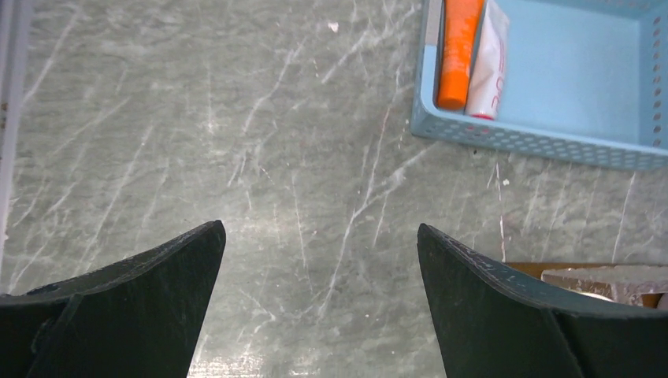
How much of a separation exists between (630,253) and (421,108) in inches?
11.54

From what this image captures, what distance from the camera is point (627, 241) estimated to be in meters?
0.374

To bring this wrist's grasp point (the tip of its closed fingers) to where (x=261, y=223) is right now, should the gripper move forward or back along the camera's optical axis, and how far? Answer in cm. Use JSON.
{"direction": "forward", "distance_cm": 19.8}

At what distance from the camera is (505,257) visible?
36.1 cm

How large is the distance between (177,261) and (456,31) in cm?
37.7

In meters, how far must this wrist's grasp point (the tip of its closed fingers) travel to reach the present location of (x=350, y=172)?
0.217

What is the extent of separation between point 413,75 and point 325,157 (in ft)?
0.455

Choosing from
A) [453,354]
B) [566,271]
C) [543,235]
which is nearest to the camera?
[453,354]

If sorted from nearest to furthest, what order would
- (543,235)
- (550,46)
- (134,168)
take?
(134,168) < (543,235) < (550,46)

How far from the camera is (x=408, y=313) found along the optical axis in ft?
1.134

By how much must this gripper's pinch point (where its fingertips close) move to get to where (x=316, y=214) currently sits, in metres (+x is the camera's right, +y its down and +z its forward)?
(-0.011, 0.007, 0.203)

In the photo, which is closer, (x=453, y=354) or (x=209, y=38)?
(x=453, y=354)

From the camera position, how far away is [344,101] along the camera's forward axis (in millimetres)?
372

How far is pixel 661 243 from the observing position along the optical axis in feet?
1.237

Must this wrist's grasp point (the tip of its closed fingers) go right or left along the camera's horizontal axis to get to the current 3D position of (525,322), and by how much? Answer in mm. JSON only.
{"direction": "right", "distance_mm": 43}

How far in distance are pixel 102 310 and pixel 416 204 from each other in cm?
32.1

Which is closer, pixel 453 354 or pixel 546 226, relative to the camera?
pixel 453 354

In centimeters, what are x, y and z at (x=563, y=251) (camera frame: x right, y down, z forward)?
(25.1, 6.6, 36.7)

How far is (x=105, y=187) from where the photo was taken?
0.341 m

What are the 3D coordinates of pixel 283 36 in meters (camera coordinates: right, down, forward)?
(-0.055, -0.172, 0.377)

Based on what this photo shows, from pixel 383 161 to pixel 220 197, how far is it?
6.85 inches

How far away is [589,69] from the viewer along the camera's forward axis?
0.398 meters

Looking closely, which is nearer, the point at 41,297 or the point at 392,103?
the point at 41,297

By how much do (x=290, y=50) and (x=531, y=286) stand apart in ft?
1.172

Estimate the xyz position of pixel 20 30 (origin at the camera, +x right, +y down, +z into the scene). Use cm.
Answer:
(-33.2, -17.1, 35.8)

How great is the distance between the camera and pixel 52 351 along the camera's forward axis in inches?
2.38

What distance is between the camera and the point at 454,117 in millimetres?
291
